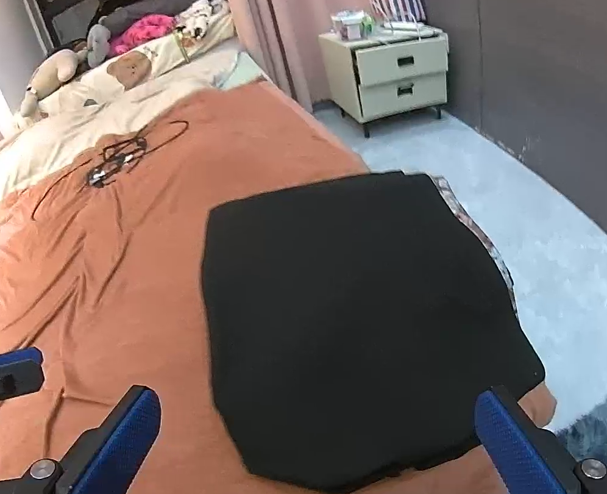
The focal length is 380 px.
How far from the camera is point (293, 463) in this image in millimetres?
238

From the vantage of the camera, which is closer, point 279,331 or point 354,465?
point 354,465

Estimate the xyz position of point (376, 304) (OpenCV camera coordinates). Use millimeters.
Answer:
(58, 45, 305)

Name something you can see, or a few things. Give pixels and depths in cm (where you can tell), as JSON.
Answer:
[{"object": "pale nightstand", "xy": [392, 74], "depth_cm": 111.2}, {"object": "grey floor", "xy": [536, 211]}, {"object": "dark panelled wall", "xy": [596, 22]}, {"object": "black pants", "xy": [353, 333], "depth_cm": 29.3}]

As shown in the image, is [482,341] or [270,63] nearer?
[482,341]

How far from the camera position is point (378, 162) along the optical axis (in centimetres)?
116.8

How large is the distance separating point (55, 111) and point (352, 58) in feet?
3.569

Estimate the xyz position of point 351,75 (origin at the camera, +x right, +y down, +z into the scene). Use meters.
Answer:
(0.143, -0.532, 1.126)

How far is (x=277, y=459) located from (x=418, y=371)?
118 millimetres

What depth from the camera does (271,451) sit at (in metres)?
0.246

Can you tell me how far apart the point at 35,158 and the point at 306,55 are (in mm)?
931

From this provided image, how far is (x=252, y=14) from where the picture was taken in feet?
3.576

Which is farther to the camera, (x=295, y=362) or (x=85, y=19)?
(x=85, y=19)

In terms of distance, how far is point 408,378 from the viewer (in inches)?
10.15

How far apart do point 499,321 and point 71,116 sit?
4.624ft

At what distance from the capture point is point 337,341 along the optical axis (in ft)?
0.956

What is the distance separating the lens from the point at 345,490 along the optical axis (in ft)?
0.716

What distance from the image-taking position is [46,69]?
118.9 centimetres
